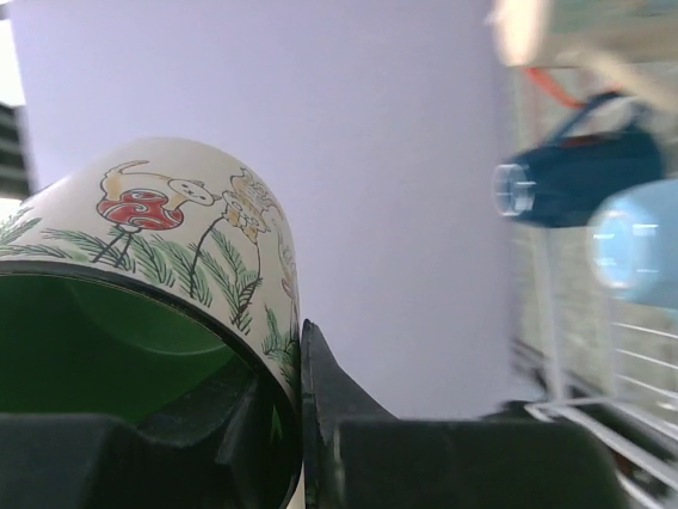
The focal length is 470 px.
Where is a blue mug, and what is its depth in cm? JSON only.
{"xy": [552, 185], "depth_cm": 38.1}
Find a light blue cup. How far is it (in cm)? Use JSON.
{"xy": [634, 226], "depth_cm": 25.7}
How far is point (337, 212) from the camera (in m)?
0.841
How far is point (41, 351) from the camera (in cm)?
14.4
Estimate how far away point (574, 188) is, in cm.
37.9
